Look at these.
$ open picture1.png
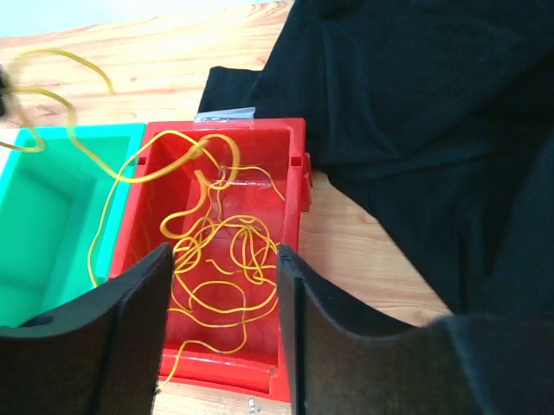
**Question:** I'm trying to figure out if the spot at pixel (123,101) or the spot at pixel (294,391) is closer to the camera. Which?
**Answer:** the spot at pixel (294,391)

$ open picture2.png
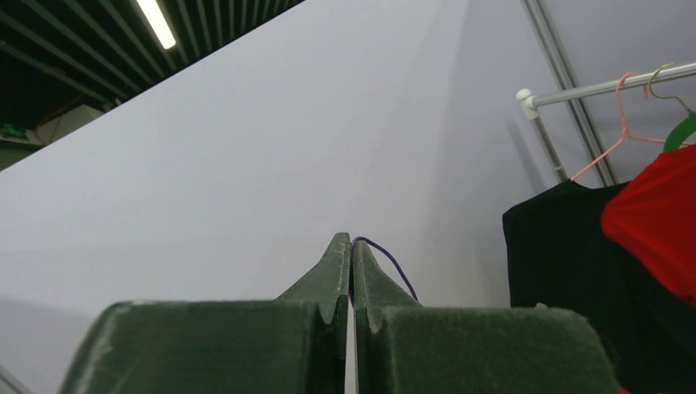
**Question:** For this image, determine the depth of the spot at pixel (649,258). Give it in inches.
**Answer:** 24.6 inches

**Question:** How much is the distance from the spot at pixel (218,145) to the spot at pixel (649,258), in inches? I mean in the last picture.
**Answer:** 31.1 inches

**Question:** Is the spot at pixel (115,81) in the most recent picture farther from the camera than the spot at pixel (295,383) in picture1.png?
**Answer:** yes

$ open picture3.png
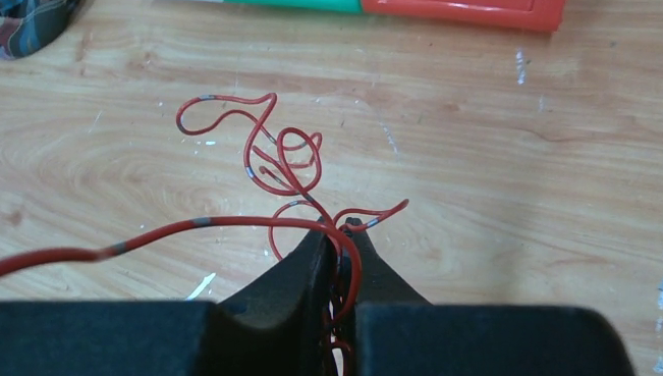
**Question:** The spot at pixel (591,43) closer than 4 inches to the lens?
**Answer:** no

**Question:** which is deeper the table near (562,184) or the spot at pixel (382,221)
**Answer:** the spot at pixel (382,221)

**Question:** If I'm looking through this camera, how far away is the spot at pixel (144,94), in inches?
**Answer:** 14.9 inches

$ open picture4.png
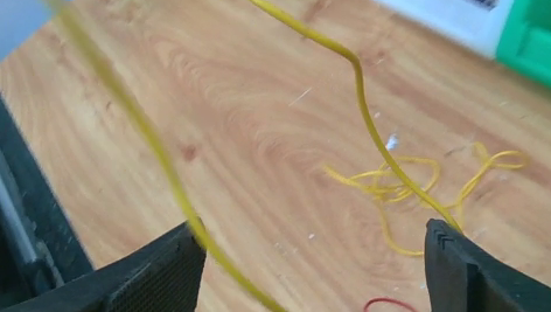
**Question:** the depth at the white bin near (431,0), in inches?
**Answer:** 13.7 inches

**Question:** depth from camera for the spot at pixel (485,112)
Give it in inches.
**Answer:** 13.0 inches

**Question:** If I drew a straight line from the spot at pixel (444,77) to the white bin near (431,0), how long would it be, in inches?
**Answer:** 2.2 inches

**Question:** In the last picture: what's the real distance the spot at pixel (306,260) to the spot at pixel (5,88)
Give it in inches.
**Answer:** 17.9 inches

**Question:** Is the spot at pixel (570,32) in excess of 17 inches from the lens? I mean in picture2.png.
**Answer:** yes

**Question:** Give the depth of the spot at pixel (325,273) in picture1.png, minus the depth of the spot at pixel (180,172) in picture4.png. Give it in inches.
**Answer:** -5.3 inches

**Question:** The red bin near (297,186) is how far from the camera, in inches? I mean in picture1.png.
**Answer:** 9.3 inches

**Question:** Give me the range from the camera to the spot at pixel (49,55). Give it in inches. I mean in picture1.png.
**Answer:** 17.6 inches

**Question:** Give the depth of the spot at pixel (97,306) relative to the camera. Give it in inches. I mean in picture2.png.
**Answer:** 22.6 inches

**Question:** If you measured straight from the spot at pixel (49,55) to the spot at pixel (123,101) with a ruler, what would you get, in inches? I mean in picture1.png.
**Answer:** 6.1 inches

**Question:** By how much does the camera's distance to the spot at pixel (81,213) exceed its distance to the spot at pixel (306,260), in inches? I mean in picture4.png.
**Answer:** 4.6 inches

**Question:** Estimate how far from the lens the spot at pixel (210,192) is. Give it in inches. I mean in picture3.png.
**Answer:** 12.4 inches

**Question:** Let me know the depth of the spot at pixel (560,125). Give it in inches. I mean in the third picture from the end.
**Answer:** 33.7 inches

